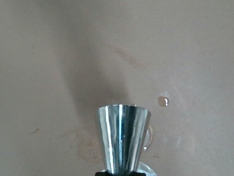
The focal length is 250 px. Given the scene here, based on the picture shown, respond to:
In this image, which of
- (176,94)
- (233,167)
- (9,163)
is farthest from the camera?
(9,163)

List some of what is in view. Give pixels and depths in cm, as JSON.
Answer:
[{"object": "shiny metal cone-shaped cup", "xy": [122, 136], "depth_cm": 14.7}]

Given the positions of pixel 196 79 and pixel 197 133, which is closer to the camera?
pixel 196 79

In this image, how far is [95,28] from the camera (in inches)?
12.91

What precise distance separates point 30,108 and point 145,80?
174 mm

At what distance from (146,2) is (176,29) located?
51 millimetres

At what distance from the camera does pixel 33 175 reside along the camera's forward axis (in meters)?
0.404

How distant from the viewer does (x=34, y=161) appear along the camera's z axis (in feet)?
1.298

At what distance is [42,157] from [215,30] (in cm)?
31.9

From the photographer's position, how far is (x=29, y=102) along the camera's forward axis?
0.367m

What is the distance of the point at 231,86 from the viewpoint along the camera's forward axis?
333 millimetres

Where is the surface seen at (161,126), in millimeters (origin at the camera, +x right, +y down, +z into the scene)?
(67, 58, 360)

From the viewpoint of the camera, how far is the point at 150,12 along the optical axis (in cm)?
31.7

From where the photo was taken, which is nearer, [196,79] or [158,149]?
[196,79]

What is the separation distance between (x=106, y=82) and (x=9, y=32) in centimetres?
14.4

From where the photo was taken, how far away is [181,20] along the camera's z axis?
1.036 ft

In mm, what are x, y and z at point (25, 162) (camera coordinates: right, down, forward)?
(-147, 120, 397)

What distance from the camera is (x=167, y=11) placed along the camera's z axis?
1.030 feet
